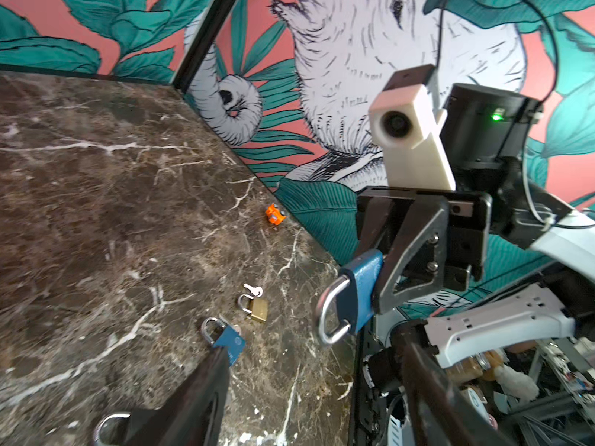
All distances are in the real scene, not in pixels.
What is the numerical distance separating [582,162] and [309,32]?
67.7cm

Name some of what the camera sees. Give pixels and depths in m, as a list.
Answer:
- bench (79, 193): 0.340 m
- key (254, 289): 0.434 m

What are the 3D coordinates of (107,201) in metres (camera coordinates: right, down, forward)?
(-0.258, -0.028, 0.359)

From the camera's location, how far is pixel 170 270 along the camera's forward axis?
0.36 meters

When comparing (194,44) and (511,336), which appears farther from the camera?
(194,44)

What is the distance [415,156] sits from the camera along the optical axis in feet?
0.57

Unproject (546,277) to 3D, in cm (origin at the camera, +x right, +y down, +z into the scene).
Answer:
(35.8, 7.2, 33.8)

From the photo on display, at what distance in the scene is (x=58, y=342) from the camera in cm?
24.9

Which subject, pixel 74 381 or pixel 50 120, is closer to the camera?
pixel 74 381

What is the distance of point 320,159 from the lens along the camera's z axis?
68.2 cm

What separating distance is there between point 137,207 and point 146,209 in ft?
0.04

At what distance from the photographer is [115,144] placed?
0.42 metres

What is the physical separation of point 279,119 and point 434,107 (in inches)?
22.44

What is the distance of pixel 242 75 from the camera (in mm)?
663

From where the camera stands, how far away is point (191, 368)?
308mm

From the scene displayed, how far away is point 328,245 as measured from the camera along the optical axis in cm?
77.4

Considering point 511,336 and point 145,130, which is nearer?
point 511,336

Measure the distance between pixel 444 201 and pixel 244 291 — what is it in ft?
1.12
